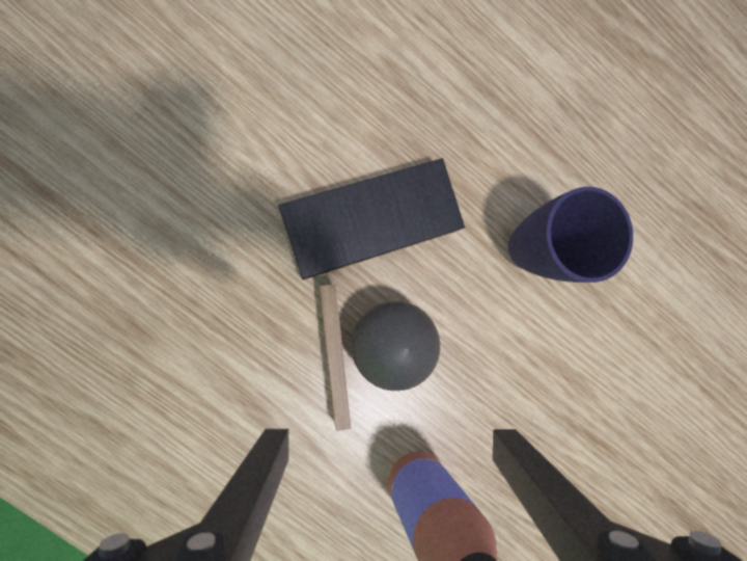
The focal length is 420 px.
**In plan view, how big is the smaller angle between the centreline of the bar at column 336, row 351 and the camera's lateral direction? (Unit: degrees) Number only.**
83

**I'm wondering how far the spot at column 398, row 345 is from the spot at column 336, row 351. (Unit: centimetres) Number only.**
5.7

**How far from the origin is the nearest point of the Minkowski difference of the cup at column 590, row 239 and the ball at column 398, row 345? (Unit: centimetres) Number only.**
8.8

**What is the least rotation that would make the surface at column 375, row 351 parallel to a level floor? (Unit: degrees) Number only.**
38

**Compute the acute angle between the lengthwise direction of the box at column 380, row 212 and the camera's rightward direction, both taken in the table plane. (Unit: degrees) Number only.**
18

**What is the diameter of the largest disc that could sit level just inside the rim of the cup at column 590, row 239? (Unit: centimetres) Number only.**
6.1

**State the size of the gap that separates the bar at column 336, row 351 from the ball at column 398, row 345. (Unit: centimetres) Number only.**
0.7

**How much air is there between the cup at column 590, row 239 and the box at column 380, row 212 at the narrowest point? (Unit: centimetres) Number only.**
4.2

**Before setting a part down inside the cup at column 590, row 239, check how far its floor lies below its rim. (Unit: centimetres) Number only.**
7.8

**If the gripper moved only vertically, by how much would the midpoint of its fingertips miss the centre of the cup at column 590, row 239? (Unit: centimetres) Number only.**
19.2

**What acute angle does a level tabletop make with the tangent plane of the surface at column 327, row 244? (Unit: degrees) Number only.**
0

